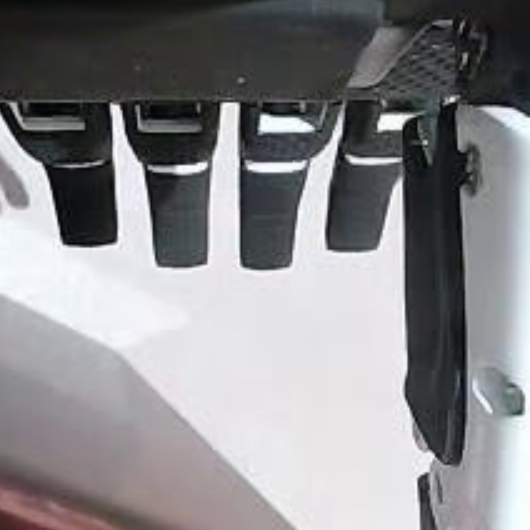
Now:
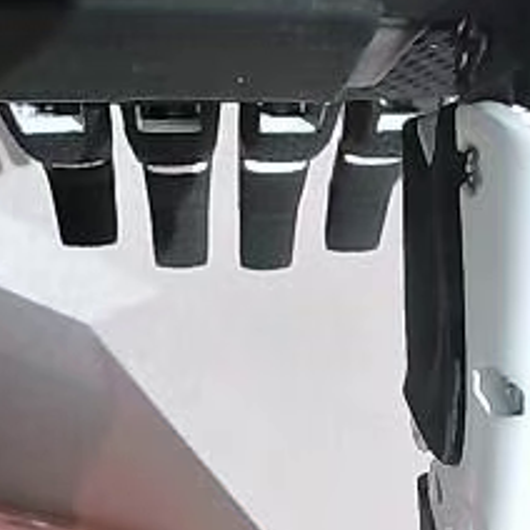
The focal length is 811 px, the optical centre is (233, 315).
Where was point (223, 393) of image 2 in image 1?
[246, 430]
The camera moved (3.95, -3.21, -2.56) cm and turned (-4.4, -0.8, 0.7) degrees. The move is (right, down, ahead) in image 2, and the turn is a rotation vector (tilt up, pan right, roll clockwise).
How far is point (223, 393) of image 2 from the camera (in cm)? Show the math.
In image 1: (246, 430)
Lens distortion: small
Corrected for the turn = (246, 430) rotated by (4.4, 0.8, -0.7) degrees = (258, 367)
Disparity in x = 258 - 223 = 35 px
Pixels from centre = 258 - 233 = 25 px
Depth = (focal length * move right - pixels from centre * move ahead) / disparity = (811 * 3.95 - 25 * (-2.56)) / 35 = (3203.45 - (-64)) / 35 = 3267.45 / 35 = 93.4 cm
